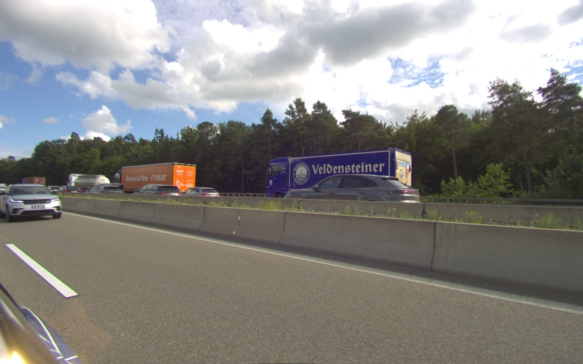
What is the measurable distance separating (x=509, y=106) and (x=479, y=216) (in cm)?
4461

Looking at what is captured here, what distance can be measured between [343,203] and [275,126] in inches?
2296

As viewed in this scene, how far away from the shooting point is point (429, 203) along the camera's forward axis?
652cm

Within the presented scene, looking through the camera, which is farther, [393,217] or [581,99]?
[581,99]

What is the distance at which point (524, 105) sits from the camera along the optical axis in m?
41.0

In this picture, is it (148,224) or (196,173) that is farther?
(196,173)

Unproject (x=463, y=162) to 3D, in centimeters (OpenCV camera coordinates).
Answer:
(2826, -290, 4841)

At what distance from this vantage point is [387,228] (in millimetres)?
5746

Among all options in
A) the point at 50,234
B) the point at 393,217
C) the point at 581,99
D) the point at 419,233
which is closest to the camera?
the point at 419,233

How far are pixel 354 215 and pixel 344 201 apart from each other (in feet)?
3.99

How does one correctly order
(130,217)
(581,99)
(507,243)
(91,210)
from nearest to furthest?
(507,243), (130,217), (91,210), (581,99)

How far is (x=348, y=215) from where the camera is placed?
6.88 meters

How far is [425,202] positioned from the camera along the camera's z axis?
6.58 meters

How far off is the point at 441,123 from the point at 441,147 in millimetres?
3638

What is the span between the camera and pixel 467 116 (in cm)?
4601

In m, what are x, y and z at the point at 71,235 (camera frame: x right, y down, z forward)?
(-6.85, 1.69, 9.63)

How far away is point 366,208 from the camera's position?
24.1 feet

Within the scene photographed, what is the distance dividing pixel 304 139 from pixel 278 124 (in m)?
10.1

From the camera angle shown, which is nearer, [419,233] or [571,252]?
[571,252]

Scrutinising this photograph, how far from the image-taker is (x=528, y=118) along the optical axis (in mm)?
41884

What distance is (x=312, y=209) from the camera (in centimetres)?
846

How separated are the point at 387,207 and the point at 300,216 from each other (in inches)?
81.2

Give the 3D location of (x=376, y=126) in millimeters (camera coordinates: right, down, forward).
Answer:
(17696, -10560, 59735)
